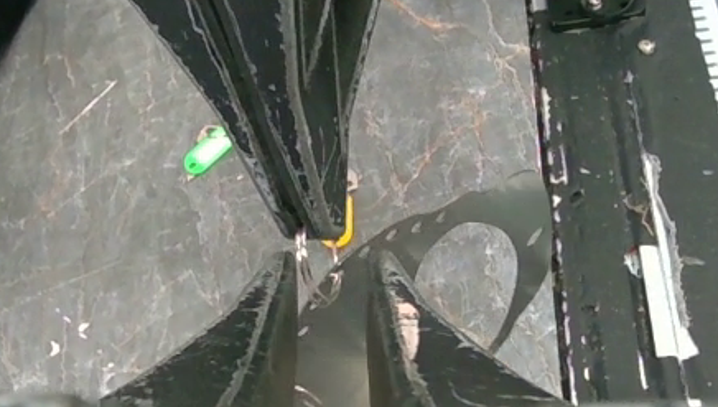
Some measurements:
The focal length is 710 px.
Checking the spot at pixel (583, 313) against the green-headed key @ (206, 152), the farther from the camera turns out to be the green-headed key @ (206, 152).
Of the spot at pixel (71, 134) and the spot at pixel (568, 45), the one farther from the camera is the spot at pixel (71, 134).
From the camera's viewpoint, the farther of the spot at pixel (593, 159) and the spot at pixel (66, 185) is the spot at pixel (66, 185).
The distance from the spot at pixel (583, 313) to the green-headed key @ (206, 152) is 31 cm.
